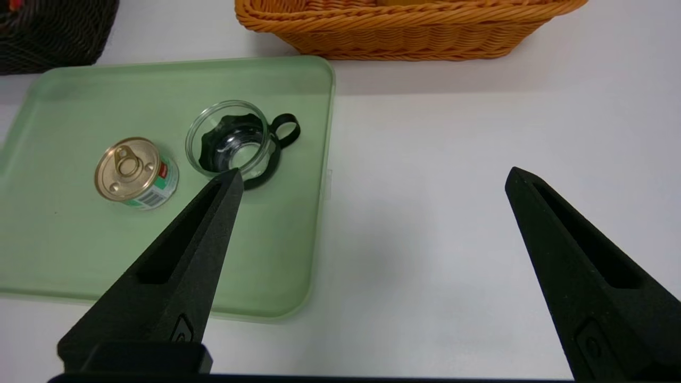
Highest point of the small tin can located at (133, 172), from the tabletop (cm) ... 3.8
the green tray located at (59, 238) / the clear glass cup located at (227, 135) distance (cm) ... 20.4
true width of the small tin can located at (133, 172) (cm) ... 7.4
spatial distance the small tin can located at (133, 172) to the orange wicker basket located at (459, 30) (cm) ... 32.1
